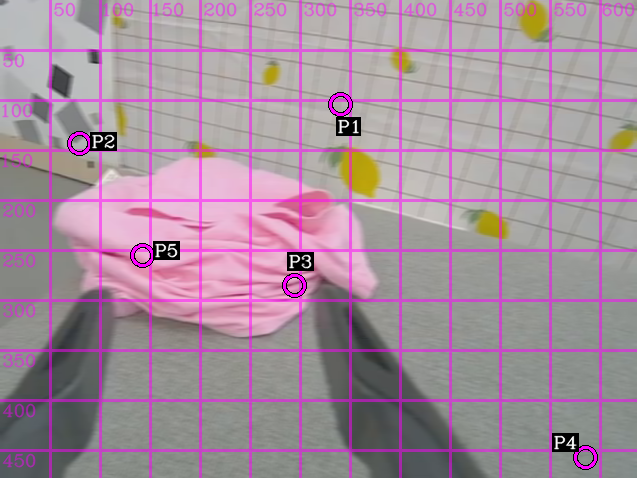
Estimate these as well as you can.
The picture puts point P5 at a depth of 12.2 inches.
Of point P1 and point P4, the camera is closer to point P4.
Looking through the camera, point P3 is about 13.8 inches away.
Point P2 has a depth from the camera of 46.9 inches.
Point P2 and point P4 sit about 47.6 inches from each other.
